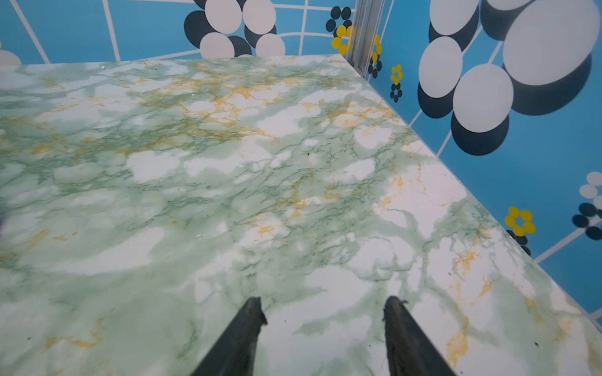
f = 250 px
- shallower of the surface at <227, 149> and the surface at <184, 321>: surface at <184, 321>
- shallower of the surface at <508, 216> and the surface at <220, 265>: surface at <220, 265>
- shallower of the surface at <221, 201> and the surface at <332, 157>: surface at <221, 201>
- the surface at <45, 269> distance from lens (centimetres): 18.6
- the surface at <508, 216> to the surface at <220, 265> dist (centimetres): 31.8
